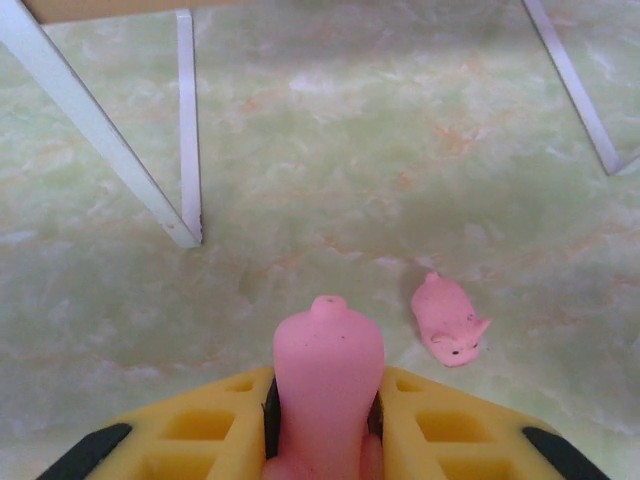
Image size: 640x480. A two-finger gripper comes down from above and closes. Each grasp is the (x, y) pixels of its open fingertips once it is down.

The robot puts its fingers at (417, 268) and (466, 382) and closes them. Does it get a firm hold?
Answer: Yes

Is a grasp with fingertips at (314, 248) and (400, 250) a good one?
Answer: No

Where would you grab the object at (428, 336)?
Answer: [[396, 340], [485, 304]]

